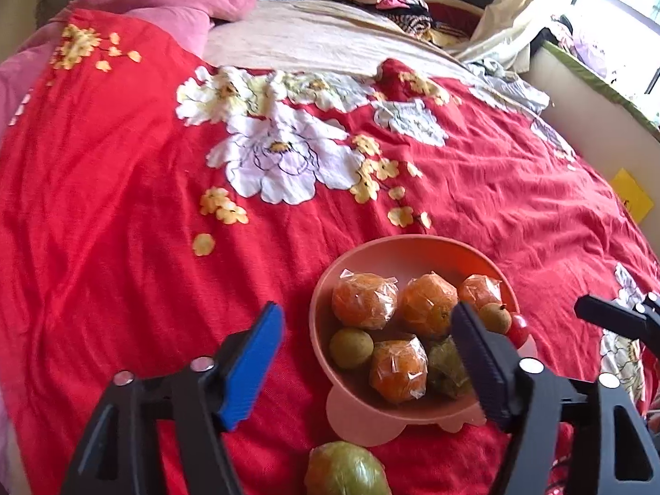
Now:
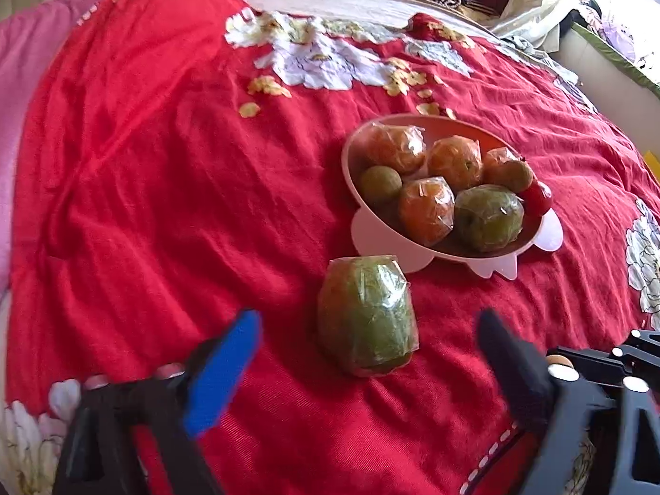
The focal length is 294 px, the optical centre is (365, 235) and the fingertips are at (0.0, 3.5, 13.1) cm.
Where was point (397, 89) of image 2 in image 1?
[365, 194]
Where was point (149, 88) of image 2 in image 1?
[95, 205]
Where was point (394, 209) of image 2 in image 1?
[366, 376]
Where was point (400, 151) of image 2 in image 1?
[371, 317]
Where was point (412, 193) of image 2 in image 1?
[384, 368]
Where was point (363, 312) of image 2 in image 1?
out of view
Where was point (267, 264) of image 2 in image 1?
[253, 445]
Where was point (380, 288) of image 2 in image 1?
[359, 487]
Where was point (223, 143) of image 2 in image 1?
[182, 304]
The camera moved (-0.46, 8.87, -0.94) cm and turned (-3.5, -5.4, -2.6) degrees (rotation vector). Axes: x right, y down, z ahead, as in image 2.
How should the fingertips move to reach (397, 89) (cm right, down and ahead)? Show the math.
In image 1: (365, 194)
Lens distortion: too large to triangulate
Depth by eye ≈ 25.3 cm
Right of the camera ≈ 3.0 cm
Down from the camera ≈ -13.8 cm
Offset = (right, down, depth) - fingertips = (3.0, -13.8, 25.3) - (0.0, 3.5, 13.1) = (3.0, -17.3, 12.2) cm
Between the fingers? no
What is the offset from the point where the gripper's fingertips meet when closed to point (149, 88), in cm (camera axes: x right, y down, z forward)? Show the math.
In image 1: (95, 205)
Lens distortion: too large to triangulate
Depth by eye ≈ 18.9 cm
Right of the camera ≈ -19.7 cm
Down from the camera ≈ -13.4 cm
Offset = (right, down, depth) - fingertips = (-19.7, -13.4, 18.9) - (0.0, 3.5, 13.1) = (-19.7, -16.9, 5.8) cm
Between the fingers? no
